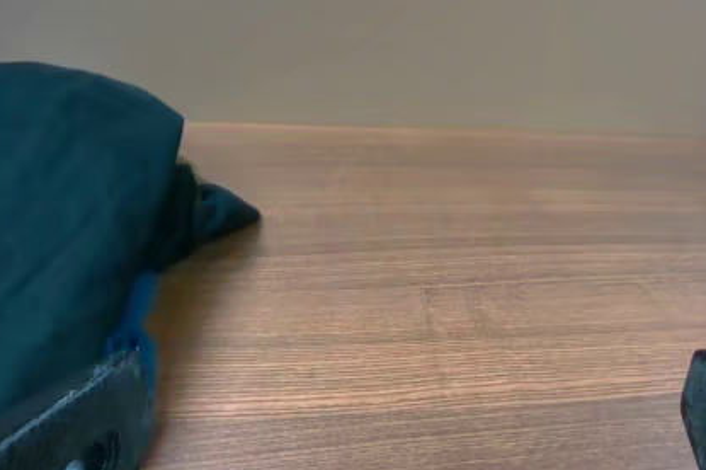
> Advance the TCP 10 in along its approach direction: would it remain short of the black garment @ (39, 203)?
No.
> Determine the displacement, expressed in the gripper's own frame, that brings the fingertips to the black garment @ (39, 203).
Left: 19.6 cm, down: 6.2 cm and forward: 17.7 cm.
